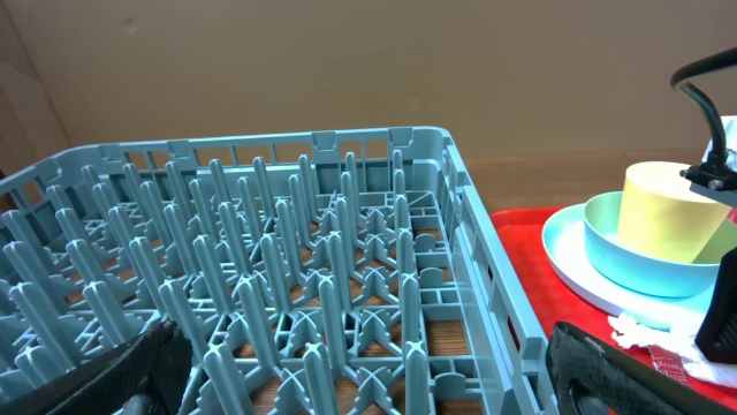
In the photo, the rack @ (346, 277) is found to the left of the gripper.
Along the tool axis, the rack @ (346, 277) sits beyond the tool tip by 6.8 inches.
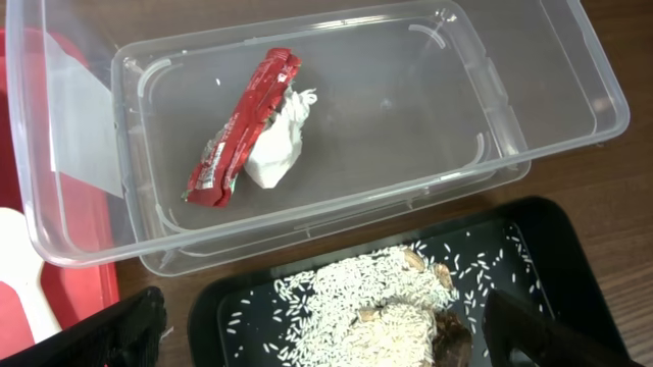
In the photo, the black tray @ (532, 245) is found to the right of the gripper.
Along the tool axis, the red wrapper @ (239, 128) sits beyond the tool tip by 5.6 inches.
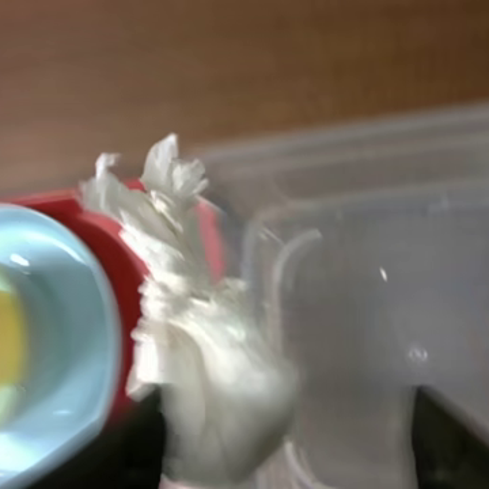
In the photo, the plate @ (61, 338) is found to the left of the gripper.
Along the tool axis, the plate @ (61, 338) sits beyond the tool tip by 5.9 inches.
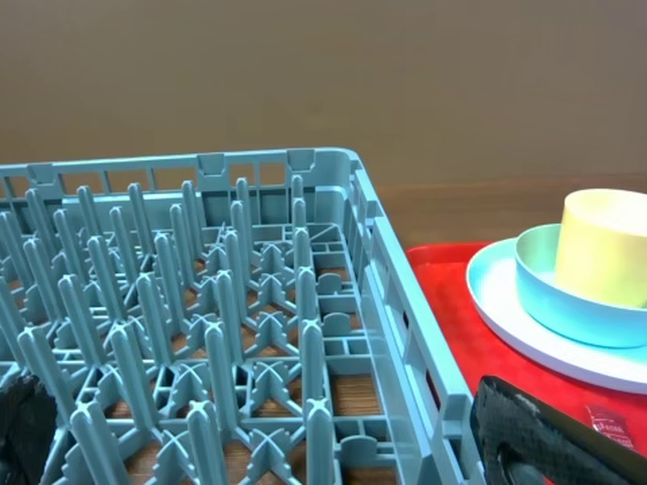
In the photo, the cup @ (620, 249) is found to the right of the gripper.
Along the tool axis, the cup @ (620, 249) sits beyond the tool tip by 7.6 inches.
